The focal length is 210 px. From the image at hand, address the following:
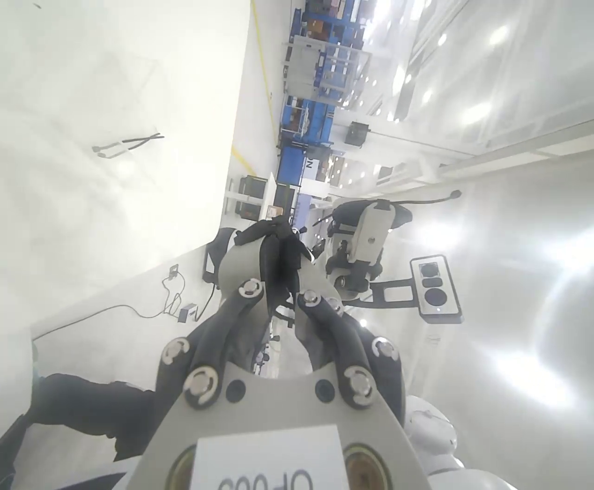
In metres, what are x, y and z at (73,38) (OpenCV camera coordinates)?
(-0.169, -0.162, 0.164)

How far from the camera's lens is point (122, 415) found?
0.722m

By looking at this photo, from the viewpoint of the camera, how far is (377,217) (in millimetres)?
148

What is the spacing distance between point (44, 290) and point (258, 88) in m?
3.589

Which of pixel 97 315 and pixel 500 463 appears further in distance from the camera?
pixel 500 463

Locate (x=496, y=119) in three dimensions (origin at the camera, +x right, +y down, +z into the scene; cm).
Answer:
(389.7, -228.0, 382.0)

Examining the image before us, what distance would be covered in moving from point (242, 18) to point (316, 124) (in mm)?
5381

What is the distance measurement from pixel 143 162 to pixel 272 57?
13.688 feet

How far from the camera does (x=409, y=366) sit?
460.9 cm

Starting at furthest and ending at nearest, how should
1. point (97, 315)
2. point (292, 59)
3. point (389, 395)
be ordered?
point (292, 59) > point (97, 315) > point (389, 395)

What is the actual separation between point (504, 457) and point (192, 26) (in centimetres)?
582.3

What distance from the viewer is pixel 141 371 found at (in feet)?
5.146

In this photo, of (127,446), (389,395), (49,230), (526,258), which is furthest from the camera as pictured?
(526,258)

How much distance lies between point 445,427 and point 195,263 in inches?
81.63

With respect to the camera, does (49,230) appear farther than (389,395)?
Yes

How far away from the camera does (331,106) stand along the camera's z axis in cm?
488.0

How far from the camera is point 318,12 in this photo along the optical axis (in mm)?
4106

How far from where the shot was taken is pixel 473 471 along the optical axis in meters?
0.320

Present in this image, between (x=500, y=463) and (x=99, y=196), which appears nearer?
(x=99, y=196)

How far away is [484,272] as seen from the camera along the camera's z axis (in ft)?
12.777

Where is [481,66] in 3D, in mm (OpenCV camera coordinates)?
(3723, -3363, 3933)

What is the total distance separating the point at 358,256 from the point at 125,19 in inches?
12.47

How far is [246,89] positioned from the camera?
8.329 feet
